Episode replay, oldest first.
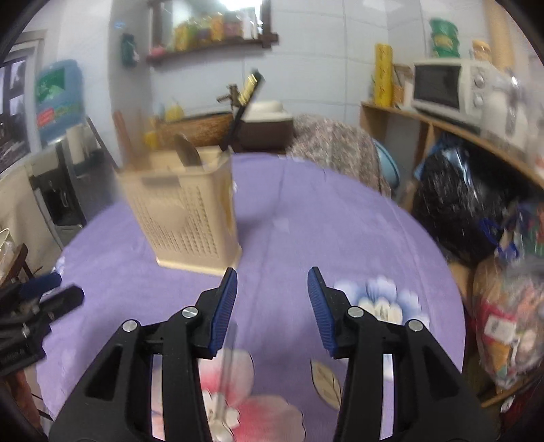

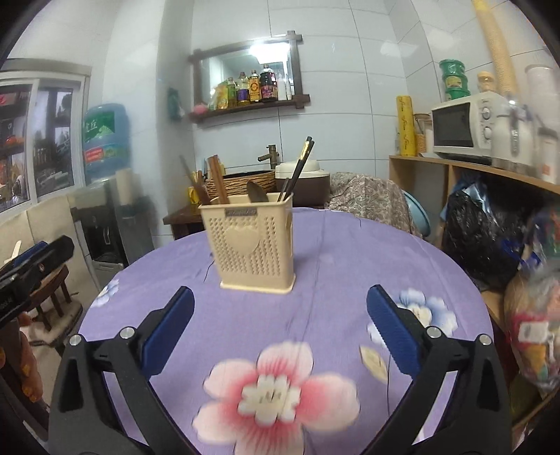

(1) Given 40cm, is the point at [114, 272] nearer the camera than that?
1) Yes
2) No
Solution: 2
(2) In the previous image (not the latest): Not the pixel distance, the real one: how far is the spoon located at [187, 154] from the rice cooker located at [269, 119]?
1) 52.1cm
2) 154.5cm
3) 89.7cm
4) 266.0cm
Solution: 1
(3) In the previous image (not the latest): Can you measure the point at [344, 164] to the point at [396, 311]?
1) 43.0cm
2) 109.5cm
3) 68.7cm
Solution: 3
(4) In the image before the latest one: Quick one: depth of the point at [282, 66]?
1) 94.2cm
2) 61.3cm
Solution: 1
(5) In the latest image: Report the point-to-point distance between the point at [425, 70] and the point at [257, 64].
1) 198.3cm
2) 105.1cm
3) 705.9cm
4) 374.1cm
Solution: 2
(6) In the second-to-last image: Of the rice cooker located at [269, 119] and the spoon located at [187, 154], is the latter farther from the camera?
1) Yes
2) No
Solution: 2
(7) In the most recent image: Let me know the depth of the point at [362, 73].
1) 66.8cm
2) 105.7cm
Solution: 2
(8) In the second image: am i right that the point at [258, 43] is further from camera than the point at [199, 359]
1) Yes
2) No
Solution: 1
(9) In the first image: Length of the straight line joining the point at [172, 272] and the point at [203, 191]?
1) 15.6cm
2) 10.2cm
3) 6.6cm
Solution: 1
